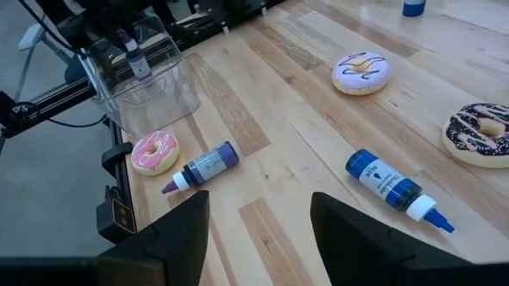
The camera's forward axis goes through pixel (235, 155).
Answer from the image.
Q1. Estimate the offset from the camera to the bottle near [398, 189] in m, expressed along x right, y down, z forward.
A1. (0.172, 0.035, 0.290)

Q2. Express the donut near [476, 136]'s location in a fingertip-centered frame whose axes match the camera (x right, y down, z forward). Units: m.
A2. (0.256, -0.040, 0.195)

